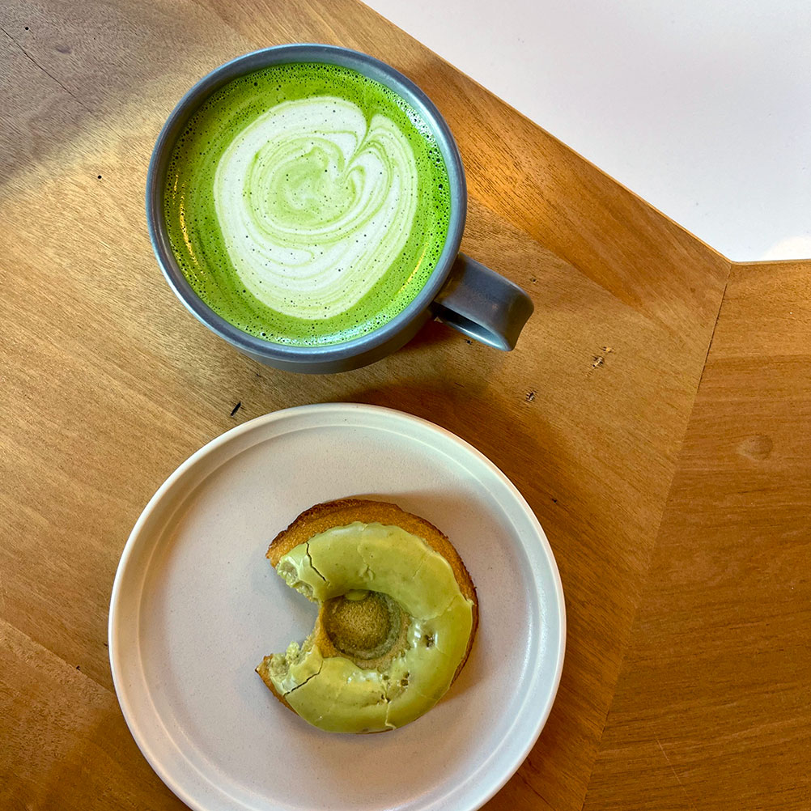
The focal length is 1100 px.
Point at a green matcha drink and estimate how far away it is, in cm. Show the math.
Position in the image: (306, 205)
Edges: (176, 141), (435, 265)
Apparent size = sqrt((435 - 176)**2 + (265 - 141)**2) = 287 px
Real size ~ 9.6 cm
Depth = focal length * real size / apparent size = 1100 * 9.6 / 287 = 36.8 cm
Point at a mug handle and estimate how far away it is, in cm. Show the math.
Position in the image: (482, 304)
Edges: (446, 281), (520, 329)
Apparent size = sqrt((520 - 446)**2 + (329 - 281)**2) = 88 px
Real size ~ 2.9 cm
Depth = focal length * real size / apparent size = 1100 * 2.9 / 88 = 36.2 cm
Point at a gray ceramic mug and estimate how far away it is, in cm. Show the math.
Position in the image: (439, 295)
Edges: (172, 112), (513, 346)
Apparent size = sqrt((513 - 172)**2 + (346 - 112)**2) = 414 px
Real size ~ 13.4 cm
Depth = focal length * real size / apparent size = 1100 * 13.4 / 414 = 35.6 cm
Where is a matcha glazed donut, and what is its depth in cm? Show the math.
Position in the image: (371, 616)
Edges: (365, 731), (378, 502)
Apparent size = sqrt((378 - 365)**2 + (731 - 502)**2) = 229 px
Real size ~ 8.4 cm
Depth = focal length * real size / apparent size = 1100 * 8.4 / 229 = 40.3 cm
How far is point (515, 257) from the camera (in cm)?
43.0
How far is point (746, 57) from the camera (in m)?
0.523
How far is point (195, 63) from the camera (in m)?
0.421
